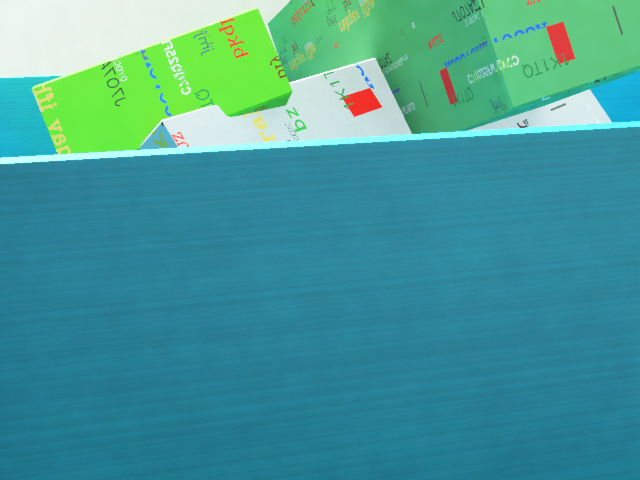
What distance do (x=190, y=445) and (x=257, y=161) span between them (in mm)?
65

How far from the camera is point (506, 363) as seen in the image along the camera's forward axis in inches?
10.89

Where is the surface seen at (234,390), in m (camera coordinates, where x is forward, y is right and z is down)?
(0.257, -0.019, 0.034)

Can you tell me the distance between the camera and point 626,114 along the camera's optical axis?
558mm

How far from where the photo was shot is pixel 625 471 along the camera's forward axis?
293mm

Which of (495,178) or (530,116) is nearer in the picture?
(495,178)

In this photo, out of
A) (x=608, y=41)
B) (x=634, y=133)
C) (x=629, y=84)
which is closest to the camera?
(x=634, y=133)

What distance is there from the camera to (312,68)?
1.500 ft

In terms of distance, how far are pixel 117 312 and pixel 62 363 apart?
1.6 centimetres

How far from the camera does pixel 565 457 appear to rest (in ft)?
0.942

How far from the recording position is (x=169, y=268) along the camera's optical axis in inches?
9.74

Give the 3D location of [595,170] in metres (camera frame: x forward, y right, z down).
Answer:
(0.273, 0.065, -0.016)

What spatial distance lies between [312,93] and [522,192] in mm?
116

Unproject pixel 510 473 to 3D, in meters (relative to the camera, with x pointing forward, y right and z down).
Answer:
(0.283, 0.047, 0.057)

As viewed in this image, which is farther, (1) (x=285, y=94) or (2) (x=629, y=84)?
(2) (x=629, y=84)

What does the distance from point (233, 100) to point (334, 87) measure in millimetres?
46

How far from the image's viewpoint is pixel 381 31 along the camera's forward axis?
38.2cm

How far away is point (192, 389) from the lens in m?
0.254

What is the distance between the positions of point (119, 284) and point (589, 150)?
0.114 meters

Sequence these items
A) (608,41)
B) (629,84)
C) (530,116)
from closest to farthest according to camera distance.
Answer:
(608,41), (530,116), (629,84)

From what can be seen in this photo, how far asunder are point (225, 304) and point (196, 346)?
0.44 inches

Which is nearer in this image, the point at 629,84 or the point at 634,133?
the point at 634,133

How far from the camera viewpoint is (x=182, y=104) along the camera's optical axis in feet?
1.113
